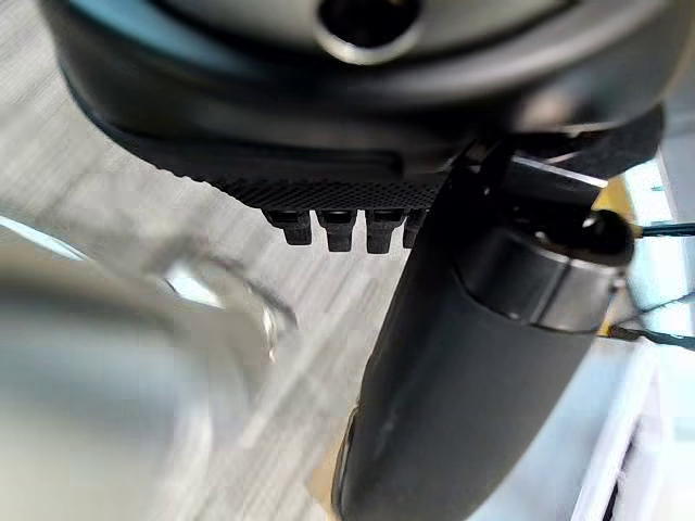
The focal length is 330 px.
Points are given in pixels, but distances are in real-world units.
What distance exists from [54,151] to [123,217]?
0.12 meters

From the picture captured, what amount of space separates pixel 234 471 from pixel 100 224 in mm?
498

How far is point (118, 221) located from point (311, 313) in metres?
0.37

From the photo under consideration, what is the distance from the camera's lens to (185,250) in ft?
1.86

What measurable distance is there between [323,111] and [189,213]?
0.60 metres

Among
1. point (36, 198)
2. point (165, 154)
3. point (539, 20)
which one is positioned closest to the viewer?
point (539, 20)

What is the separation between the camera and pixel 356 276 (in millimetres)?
787

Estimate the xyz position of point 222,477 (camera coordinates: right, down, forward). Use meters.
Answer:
(-0.269, 0.377, 0.626)

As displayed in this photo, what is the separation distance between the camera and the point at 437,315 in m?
0.06

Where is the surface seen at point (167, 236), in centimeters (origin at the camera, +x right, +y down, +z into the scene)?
(-32.9, -6.7, 55.1)

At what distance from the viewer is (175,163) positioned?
64mm

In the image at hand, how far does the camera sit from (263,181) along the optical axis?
76 mm

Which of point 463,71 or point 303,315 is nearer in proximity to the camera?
point 463,71

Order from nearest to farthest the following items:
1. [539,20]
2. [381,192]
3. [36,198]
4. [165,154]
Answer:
[539,20]
[165,154]
[381,192]
[36,198]

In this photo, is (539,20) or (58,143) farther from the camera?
(58,143)

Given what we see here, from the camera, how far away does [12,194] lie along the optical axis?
0.45m

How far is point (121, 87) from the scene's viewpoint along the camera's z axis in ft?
0.16

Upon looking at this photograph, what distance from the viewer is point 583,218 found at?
0.198 ft

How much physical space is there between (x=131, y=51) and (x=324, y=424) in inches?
32.09

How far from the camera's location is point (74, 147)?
0.48m

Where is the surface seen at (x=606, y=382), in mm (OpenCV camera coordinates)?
(365, 161, 507)

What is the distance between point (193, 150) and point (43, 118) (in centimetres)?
61.0

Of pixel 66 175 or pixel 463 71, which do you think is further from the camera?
pixel 66 175
